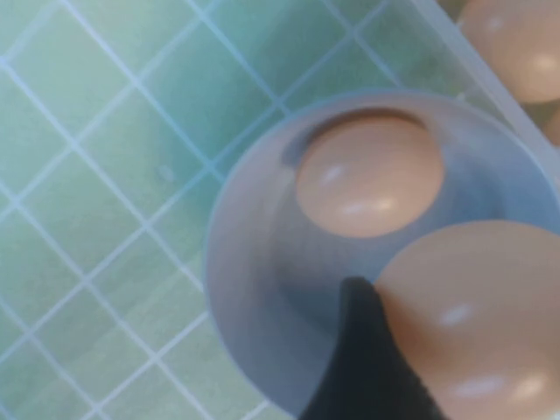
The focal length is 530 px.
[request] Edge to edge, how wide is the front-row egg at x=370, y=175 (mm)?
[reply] 49mm
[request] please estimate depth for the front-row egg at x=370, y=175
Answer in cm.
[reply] 17.2cm
